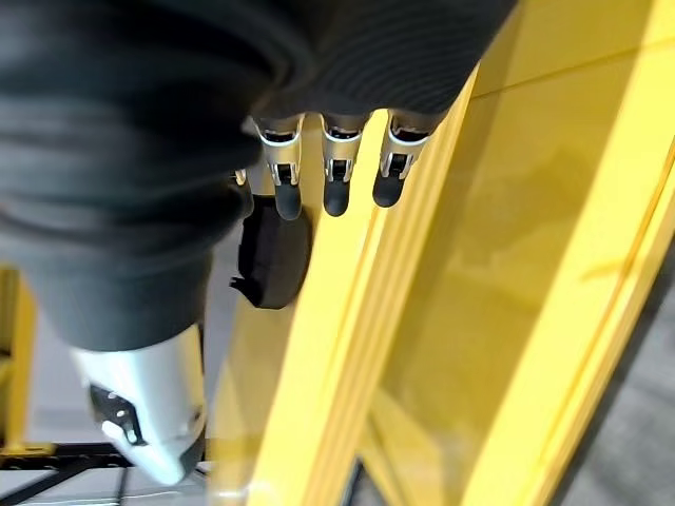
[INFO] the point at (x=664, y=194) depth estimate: 14.2 inches
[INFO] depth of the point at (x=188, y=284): 3.3 inches
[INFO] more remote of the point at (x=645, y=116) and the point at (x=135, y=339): the point at (x=645, y=116)
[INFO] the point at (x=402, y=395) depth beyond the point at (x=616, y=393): 9.1 inches
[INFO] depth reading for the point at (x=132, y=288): 3.0 inches
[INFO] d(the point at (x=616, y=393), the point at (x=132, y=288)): 29.3 inches
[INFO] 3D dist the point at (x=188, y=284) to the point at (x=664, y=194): 19.8 inches
